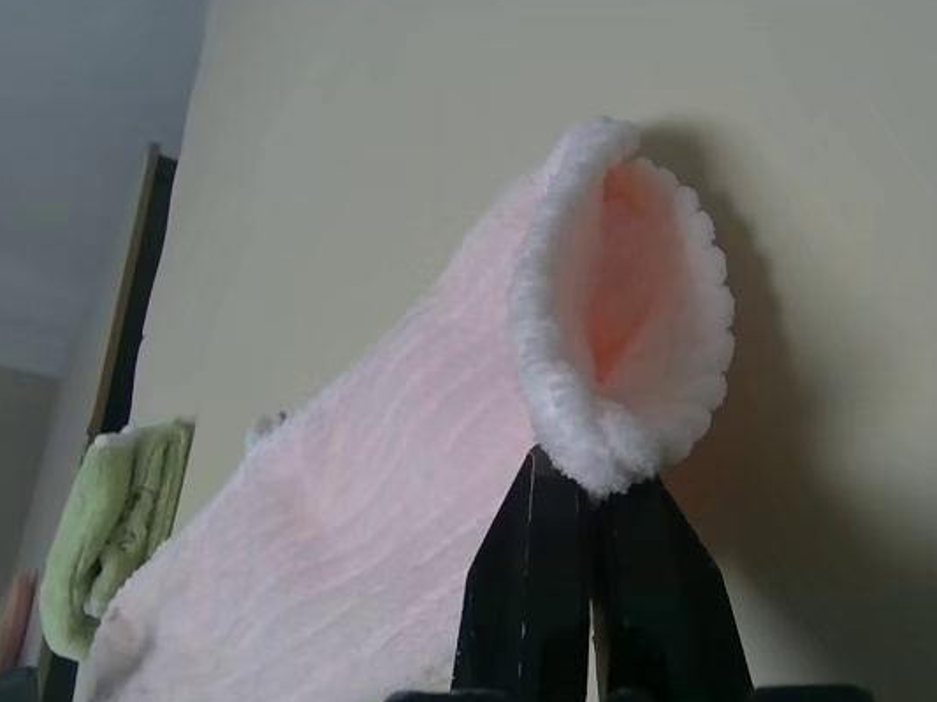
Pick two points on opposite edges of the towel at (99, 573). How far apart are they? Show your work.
Physical size ~ 15.9 cm
Endpoints: (72, 656), (148, 428)
Apparent size = sqrt((148 - 72)**2 + (656 - 428)**2) = 240 px
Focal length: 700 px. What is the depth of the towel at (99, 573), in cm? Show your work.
Depth = focal length * physical size / apparent size = 700 * 15.9 / 240 = 46.4 cm
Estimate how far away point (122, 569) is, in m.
0.469
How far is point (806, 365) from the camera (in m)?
0.122
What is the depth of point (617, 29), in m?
0.191
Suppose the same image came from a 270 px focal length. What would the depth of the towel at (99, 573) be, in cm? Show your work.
Depth = focal length * physical size / apparent size = 270 * 15.9 / 240 = 17.9 cm
